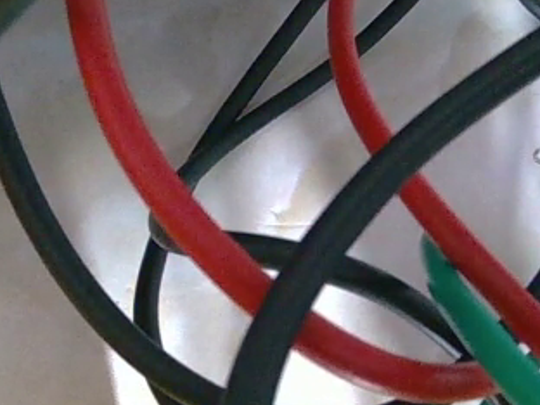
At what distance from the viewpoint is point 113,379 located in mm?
96

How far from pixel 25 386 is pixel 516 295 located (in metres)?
0.07

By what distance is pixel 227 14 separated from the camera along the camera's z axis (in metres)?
0.12

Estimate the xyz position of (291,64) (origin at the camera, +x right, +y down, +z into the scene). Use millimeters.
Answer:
(4, -23, 117)

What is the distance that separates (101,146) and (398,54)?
54 millimetres

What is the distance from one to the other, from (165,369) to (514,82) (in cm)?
4.5

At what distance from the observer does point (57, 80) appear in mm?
108

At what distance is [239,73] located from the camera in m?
0.11

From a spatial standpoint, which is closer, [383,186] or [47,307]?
[383,186]

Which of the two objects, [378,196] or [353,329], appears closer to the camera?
[378,196]

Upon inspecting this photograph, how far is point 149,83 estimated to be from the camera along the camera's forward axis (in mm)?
111

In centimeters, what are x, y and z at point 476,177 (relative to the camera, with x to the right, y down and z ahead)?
(3.6, -0.4, 11.8)

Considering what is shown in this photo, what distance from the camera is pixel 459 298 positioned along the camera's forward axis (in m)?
0.07

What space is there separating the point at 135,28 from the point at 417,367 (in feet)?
0.24

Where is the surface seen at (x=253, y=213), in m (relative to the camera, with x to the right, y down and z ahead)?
(-0.003, 0.002, 0.108)

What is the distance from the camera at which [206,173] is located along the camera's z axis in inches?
4.26

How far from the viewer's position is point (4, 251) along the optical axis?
3.88 inches

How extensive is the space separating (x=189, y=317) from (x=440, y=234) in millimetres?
44

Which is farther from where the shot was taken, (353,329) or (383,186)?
(353,329)

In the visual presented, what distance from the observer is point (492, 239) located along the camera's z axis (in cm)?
11.5

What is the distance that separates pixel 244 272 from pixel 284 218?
0.159ft
